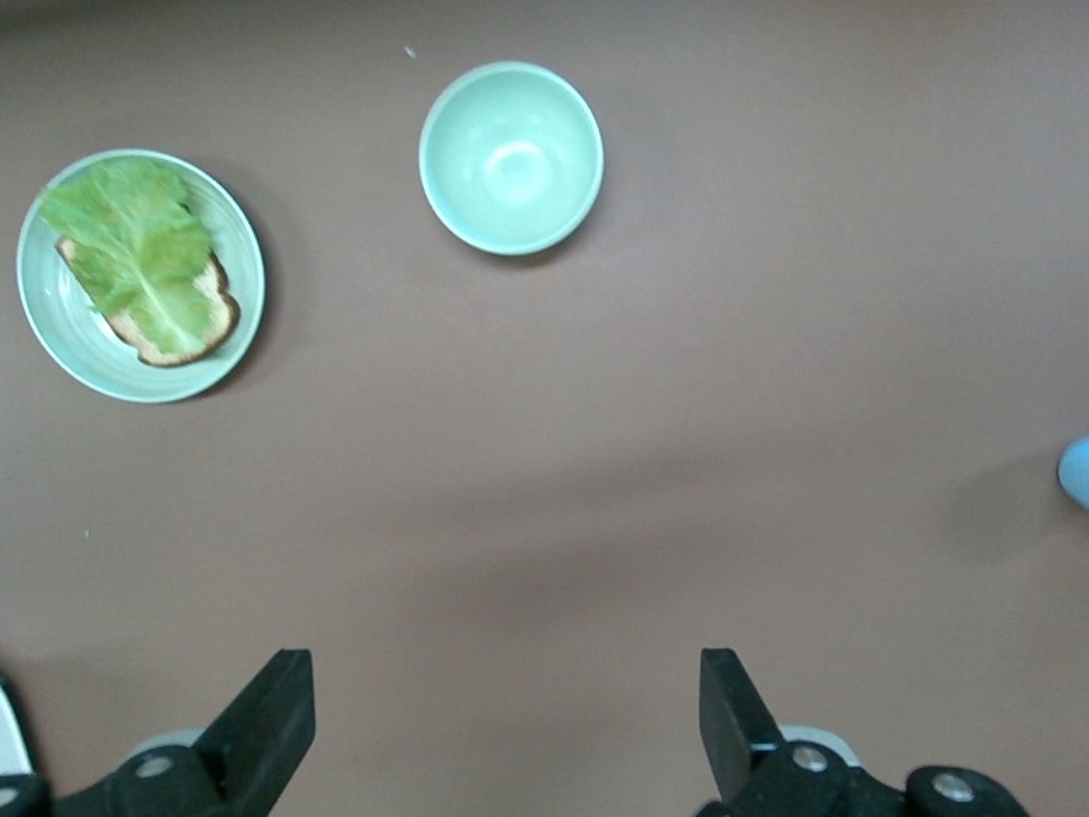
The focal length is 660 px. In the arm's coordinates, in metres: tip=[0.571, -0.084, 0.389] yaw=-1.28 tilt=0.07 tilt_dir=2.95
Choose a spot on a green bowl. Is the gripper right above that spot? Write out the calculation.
Green bowl: pixel (513, 154)
Where the gripper would land: (552, 421)
Gap right in the picture ≈ -0.028 m
Gap up in the picture ≈ 0.215 m
Picture right, in the arm's axes = (cos(yaw), sin(yaw)) = (cos(-1.28), sin(-1.28)) = (0.287, -0.958)
Picture up, in the arm's axes = (-sin(yaw), cos(yaw)) = (0.958, 0.287)
Move = gap right × picture right + gap up × picture up = -0.028 × (0.287, -0.958) + 0.215 × (0.958, 0.287) = (0.198, 0.089) m
Goal = tip + move = (0.571, -0.084) + (0.198, 0.089) = (0.769, 0.005) m
Distance to move = √(0.198² + 0.089²) = 0.217 m
Lined up (within 0.02 m)? 0.217 ≥ 0.02, so no
